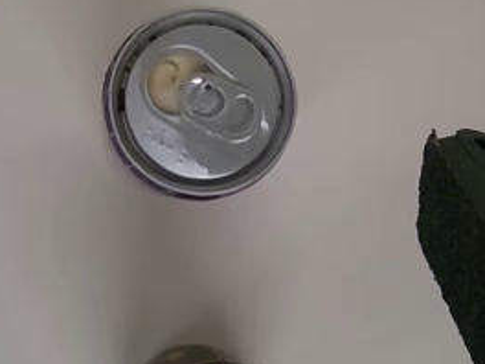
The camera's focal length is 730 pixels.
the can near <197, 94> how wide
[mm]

about 56 mm

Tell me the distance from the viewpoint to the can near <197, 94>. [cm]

about 21 cm

